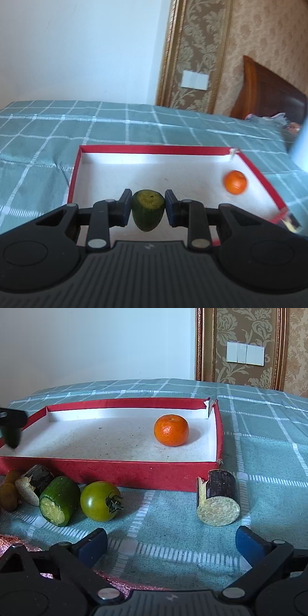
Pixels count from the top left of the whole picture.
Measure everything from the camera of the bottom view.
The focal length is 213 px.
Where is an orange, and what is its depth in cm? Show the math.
Location: (171, 430)
Opposite edges: (154, 430), (189, 430)
Span in pixels = 189 − 154 = 35 px
Physical span ≈ 4.5 cm
Depth = focal length × physical span ÷ span in pixels = 213 × 4.5 ÷ 35 = 27.4 cm
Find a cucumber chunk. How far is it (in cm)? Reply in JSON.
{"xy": [60, 501], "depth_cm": 15.7}
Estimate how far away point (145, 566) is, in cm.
13.9
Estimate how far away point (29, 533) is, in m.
0.155
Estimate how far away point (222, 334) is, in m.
0.693
